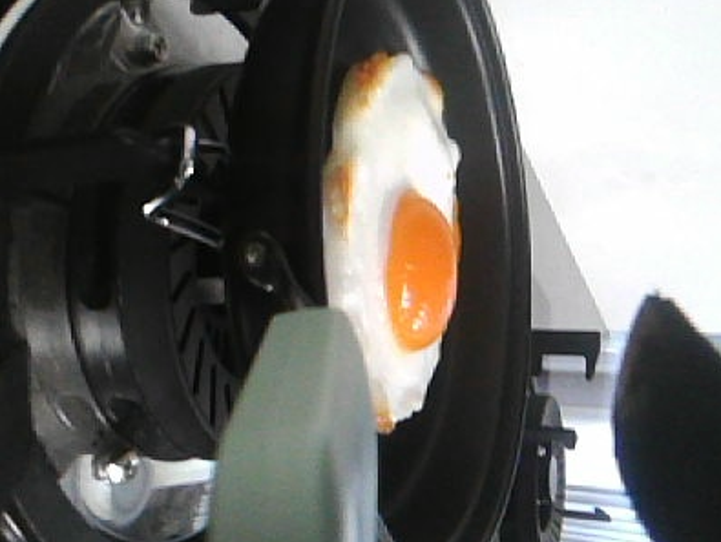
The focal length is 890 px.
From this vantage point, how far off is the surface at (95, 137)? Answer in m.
0.148 metres
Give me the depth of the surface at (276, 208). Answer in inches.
6.9 inches
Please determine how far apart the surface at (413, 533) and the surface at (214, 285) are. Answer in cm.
8.5 centimetres
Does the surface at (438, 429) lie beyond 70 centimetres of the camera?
No
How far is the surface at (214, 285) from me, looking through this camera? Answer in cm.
22.6 centimetres
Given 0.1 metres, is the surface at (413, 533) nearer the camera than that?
No
